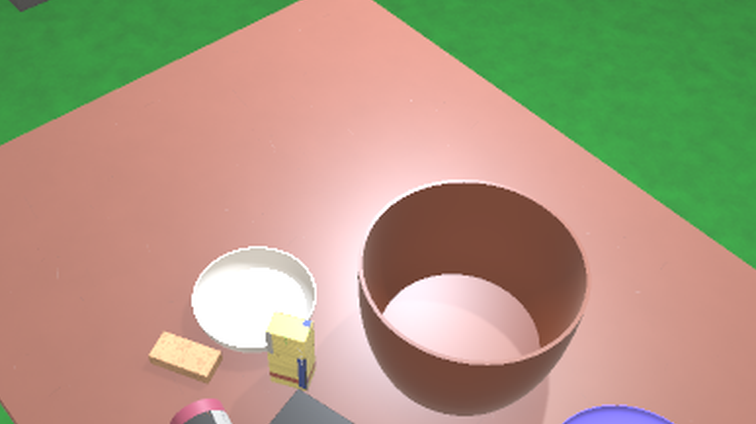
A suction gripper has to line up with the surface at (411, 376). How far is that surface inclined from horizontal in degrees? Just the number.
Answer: 84
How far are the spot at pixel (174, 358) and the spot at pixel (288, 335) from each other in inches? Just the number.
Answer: 6.2
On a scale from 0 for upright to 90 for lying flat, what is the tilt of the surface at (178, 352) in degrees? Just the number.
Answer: 89
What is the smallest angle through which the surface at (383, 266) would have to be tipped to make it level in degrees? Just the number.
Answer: 80
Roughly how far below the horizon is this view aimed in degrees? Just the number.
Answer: 49
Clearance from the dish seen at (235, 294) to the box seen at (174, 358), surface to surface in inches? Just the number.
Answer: 0.3
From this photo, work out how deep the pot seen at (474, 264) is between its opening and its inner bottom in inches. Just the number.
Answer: 5.6
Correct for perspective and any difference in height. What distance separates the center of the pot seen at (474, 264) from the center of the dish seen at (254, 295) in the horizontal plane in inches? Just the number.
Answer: 9.5
